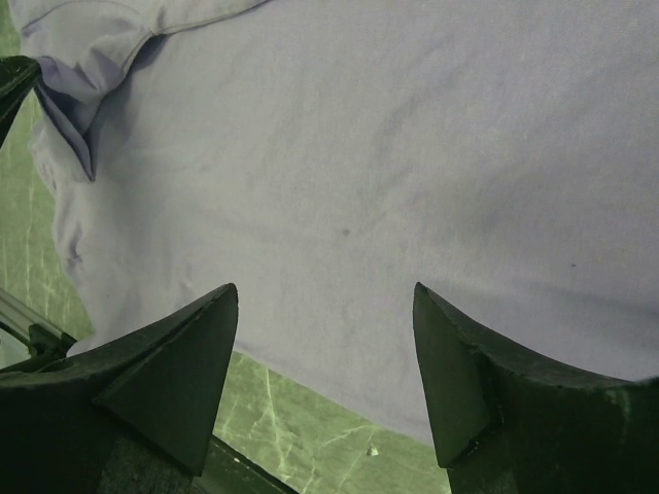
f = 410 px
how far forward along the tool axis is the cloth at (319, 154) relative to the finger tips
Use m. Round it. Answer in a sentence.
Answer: The approach depth from the fingertips to the cloth at (319, 154) is about 0.11m.
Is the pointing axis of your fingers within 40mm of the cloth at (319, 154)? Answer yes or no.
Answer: Yes.
